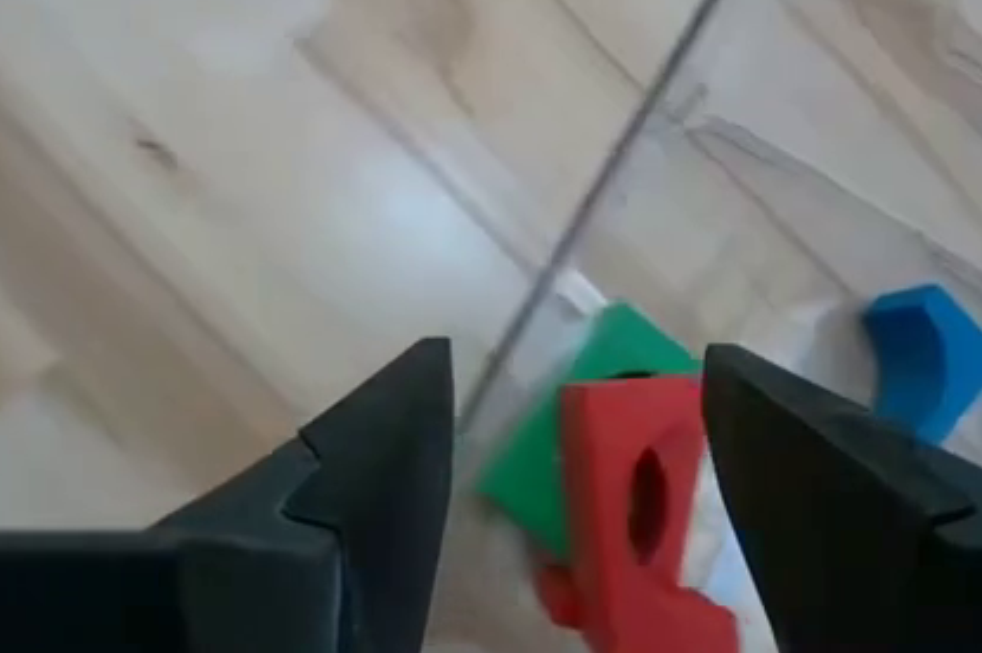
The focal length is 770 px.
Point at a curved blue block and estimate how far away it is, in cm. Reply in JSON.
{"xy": [938, 353], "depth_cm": 21.6}
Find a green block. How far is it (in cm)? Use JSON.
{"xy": [628, 346], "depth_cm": 20.0}
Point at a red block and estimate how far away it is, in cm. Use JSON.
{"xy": [632, 427], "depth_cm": 17.2}
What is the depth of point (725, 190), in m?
0.250
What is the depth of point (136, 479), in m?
0.210
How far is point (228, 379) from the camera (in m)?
0.219
